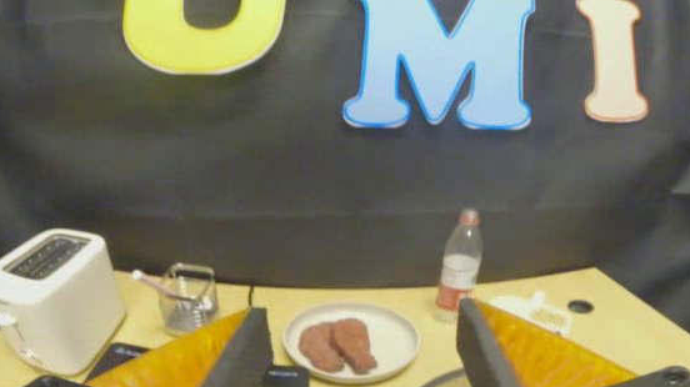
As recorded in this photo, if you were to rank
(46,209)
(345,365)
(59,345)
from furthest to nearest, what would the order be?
(46,209) → (345,365) → (59,345)

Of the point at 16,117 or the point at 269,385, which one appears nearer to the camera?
the point at 269,385

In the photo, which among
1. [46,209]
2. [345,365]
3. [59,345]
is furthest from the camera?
[46,209]

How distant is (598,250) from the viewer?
81.3 centimetres

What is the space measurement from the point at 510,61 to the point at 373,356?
0.637 metres

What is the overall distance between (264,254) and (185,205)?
0.185 meters

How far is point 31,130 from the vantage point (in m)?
0.628

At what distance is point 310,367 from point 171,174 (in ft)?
1.495

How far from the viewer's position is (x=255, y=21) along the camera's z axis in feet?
2.018

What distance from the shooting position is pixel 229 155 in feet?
2.284

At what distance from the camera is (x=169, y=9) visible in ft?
1.937

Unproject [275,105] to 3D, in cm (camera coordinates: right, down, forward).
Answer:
(-12.2, -17.1, 67.0)

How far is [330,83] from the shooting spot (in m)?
0.663

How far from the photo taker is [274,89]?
65.9cm

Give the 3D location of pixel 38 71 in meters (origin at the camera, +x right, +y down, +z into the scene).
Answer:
(-0.620, -0.242, 0.588)

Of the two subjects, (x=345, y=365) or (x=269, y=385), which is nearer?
(x=269, y=385)

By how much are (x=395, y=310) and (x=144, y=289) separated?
496 mm

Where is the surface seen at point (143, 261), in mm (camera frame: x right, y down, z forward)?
(-423, 178, 762)

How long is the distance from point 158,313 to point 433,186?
0.582 m

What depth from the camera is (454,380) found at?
447 mm

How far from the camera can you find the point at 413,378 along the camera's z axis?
21.27 inches

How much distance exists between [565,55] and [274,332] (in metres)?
0.807
